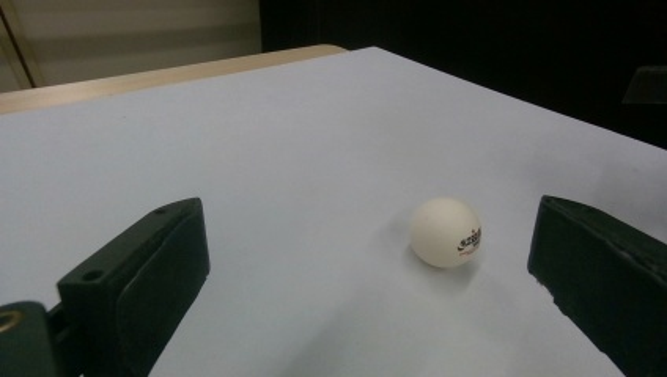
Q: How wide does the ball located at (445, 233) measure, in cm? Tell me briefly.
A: To grasp the ball located at (445, 233), the gripper must open about 3.7 cm.
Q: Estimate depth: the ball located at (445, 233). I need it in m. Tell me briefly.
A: The range from the camera to the ball located at (445, 233) is 0.178 m.
